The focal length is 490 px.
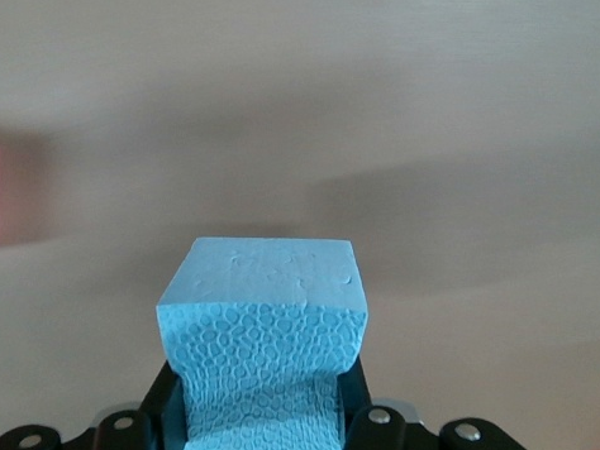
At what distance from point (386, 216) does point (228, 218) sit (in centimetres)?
8.2

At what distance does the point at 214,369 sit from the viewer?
0.141 m

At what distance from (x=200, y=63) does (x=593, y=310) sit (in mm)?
239

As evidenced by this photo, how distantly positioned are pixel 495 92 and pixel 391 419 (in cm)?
17.0

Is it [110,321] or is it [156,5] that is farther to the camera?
[110,321]

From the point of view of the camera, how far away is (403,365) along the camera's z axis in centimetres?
27.9

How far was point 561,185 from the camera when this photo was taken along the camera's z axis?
0.788 ft

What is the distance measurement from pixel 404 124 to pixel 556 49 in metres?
0.076

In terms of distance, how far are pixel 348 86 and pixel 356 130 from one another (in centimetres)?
2.2

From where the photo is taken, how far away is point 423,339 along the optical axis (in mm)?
273

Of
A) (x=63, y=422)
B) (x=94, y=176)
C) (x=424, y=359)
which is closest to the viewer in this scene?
(x=94, y=176)

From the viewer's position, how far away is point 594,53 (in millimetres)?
219

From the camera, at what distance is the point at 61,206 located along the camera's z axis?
0.856 ft

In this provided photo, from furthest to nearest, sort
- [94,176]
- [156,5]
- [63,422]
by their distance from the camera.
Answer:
[63,422], [94,176], [156,5]

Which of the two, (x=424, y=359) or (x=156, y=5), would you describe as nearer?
(x=156, y=5)

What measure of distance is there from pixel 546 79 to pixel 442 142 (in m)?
0.055

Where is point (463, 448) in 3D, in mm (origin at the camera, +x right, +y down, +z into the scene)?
(34, 47, 105)

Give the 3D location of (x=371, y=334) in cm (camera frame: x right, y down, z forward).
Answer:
(3.9, 6.0, 27.4)

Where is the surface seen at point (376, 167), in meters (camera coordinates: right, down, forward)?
(0.038, -0.029, 0.243)

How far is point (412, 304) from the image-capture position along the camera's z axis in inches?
10.49

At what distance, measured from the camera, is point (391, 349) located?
0.277 m

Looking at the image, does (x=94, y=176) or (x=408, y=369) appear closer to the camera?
(x=94, y=176)

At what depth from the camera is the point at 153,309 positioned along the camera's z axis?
0.912ft
